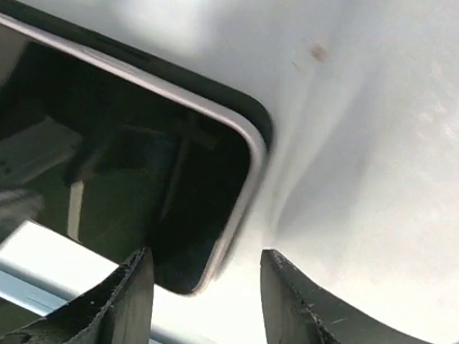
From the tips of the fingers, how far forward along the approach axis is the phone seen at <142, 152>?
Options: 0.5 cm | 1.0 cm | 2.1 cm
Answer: 2.1 cm
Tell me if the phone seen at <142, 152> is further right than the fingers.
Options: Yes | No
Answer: No
